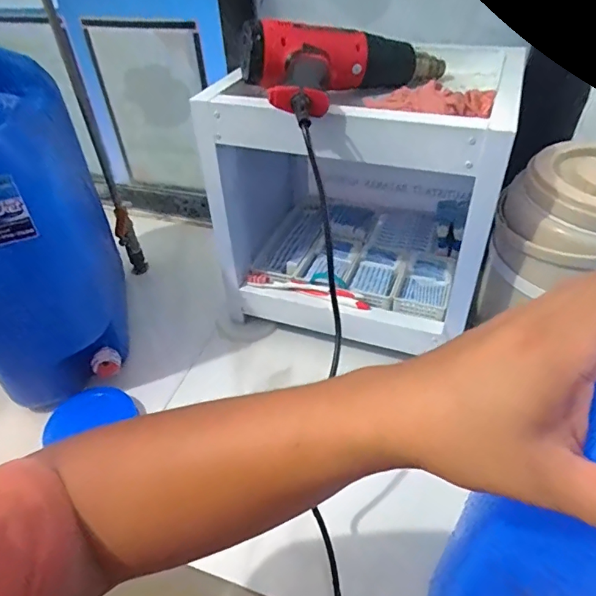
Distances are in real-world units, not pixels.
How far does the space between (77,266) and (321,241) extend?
362 mm

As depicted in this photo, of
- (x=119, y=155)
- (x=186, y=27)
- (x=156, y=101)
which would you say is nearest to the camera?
(x=186, y=27)

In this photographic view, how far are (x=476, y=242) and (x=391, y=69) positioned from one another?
261 millimetres

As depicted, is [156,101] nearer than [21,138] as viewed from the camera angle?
No

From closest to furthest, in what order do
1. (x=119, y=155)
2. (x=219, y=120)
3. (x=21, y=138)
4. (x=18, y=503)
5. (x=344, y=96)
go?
(x=18, y=503), (x=21, y=138), (x=219, y=120), (x=344, y=96), (x=119, y=155)

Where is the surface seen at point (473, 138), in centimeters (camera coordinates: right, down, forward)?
(17.0, -15.5, 45.7)

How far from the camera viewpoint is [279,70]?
55.6 cm

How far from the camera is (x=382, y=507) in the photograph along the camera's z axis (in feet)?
1.802

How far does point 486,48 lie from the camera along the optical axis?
0.669 meters

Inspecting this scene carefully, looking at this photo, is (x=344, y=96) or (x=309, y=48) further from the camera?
(x=344, y=96)

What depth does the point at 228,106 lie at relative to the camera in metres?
0.547

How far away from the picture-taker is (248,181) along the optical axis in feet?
2.254

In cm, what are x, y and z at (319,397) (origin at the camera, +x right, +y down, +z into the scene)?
(1.2, 5.4, 25.8)

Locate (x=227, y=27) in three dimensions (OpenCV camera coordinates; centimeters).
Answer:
(-11.3, -43.4, 75.7)

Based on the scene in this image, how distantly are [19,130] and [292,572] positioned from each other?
54.2 centimetres

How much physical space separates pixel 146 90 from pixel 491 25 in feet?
1.977

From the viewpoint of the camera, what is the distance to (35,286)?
0.580 m

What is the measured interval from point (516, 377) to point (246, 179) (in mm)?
550

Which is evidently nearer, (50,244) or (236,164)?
(50,244)

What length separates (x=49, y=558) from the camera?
245mm

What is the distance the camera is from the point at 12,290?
0.567 m

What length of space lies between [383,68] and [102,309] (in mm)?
507

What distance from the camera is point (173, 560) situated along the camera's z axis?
0.957ft
